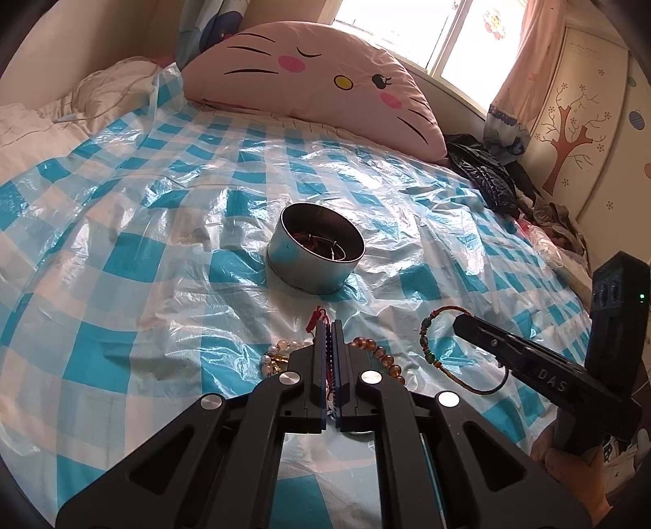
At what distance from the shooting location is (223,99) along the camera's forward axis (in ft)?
2.16

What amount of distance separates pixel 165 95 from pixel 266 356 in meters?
0.70

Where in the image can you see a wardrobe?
(590, 121)

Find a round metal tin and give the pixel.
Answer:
(315,254)

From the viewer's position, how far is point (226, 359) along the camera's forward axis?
0.16 metres

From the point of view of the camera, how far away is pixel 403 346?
23.4 centimetres

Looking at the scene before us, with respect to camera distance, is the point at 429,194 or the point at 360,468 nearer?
the point at 360,468

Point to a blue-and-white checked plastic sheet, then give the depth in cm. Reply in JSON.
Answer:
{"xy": [163, 252], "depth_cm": 21.4}

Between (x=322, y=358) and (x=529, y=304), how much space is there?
463 millimetres

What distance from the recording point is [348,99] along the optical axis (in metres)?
0.74

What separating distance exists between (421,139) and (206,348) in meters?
1.01

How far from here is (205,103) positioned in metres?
0.65

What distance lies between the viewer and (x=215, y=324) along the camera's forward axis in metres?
0.18

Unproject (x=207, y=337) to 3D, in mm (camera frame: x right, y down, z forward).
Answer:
(-86, 53, 168)

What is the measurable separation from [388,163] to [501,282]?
0.52 m

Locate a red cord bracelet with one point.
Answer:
[317, 318]

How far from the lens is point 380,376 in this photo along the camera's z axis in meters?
0.08

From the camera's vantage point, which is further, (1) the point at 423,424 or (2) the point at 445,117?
(2) the point at 445,117

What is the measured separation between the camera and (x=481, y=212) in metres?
0.75

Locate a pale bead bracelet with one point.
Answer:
[271, 358]

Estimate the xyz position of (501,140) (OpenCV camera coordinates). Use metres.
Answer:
(1.022, -0.716, 1.043)

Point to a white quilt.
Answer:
(49, 117)

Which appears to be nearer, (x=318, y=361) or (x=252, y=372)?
(x=318, y=361)
